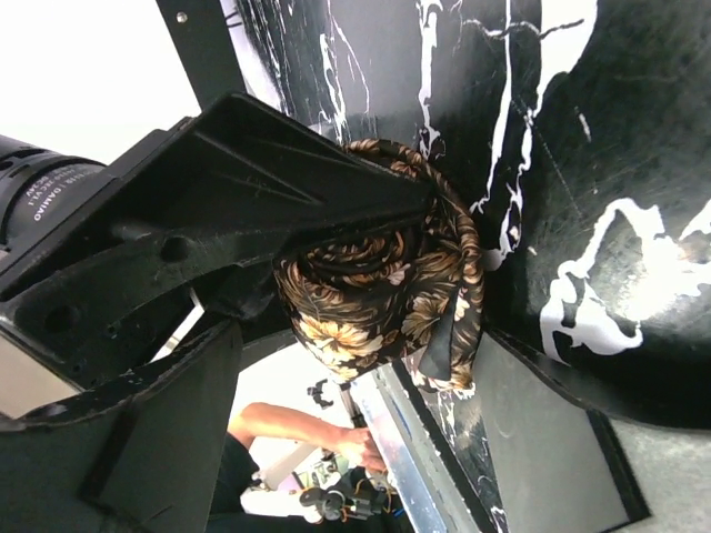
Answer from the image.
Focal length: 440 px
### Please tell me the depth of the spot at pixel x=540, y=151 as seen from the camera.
I'd say 9.1 centimetres.

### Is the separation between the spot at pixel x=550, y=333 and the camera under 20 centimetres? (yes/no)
yes

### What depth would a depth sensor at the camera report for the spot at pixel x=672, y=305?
The spot at pixel x=672, y=305 sits about 7.3 centimetres away.

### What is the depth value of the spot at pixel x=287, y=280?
Roughly 13.7 centimetres from the viewpoint.

